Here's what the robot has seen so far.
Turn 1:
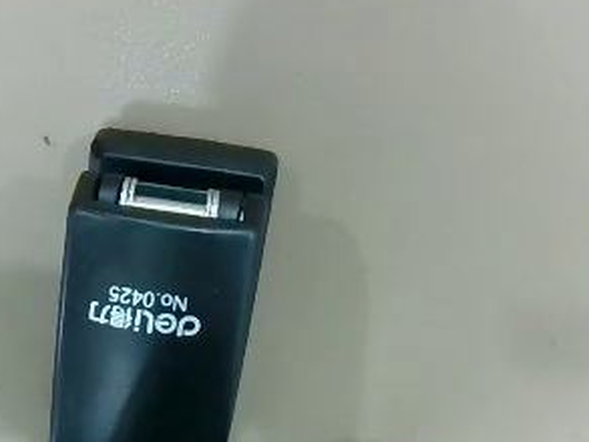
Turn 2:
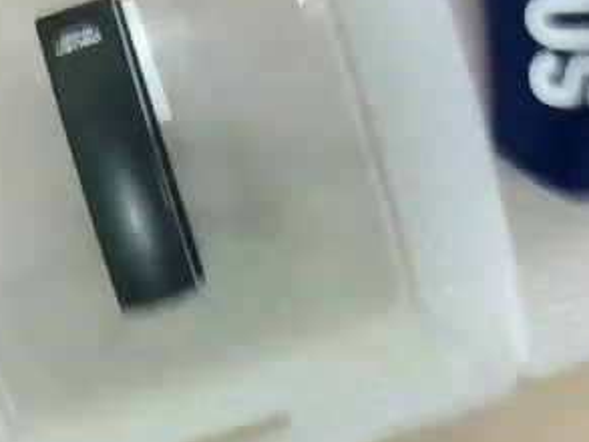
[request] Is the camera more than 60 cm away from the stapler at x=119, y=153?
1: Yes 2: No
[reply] 2
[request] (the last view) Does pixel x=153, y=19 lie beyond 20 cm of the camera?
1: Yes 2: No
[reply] 1
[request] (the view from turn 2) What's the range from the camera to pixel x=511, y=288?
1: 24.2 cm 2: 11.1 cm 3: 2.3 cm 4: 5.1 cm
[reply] 1
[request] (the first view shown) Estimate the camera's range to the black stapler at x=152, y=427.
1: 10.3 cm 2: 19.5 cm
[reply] 1
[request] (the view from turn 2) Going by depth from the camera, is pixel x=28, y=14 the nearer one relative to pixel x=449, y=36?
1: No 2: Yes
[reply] 1
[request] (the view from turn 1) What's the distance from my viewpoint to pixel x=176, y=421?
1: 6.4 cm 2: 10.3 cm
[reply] 2
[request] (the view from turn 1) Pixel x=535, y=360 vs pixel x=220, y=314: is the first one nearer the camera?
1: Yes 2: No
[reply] 2
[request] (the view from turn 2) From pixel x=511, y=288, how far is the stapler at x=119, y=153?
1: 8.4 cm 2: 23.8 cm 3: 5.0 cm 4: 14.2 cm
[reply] 4
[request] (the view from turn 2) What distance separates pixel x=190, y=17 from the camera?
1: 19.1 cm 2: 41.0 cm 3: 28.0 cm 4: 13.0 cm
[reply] 3
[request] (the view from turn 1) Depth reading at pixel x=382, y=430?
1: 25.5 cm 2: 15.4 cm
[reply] 2
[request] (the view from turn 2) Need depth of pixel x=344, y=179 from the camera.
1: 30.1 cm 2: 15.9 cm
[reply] 1
